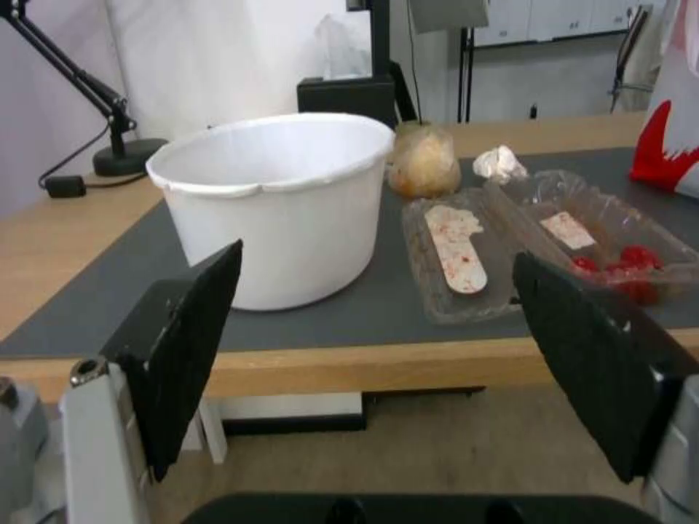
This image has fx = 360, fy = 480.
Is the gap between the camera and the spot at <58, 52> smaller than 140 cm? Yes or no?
yes
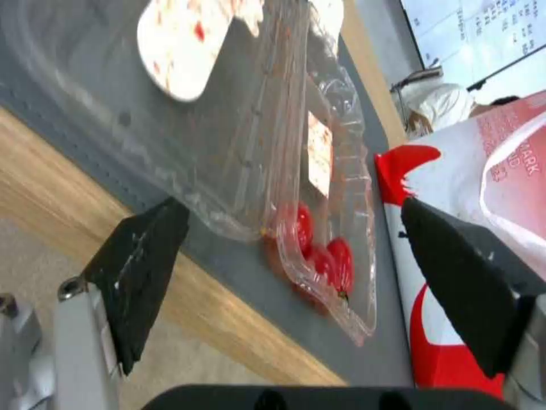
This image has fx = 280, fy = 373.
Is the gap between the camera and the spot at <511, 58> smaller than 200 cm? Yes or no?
no
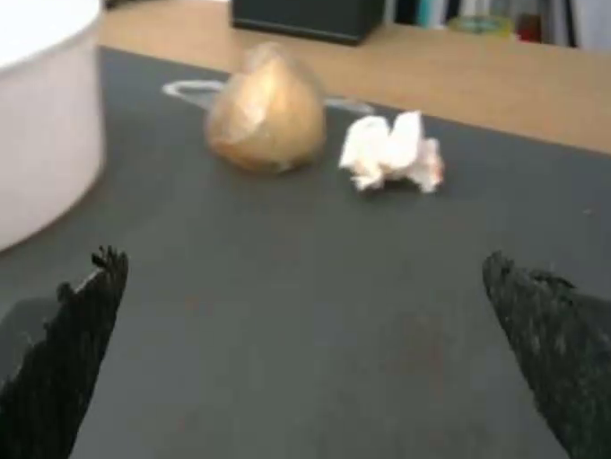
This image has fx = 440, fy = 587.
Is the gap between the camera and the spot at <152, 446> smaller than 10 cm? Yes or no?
no
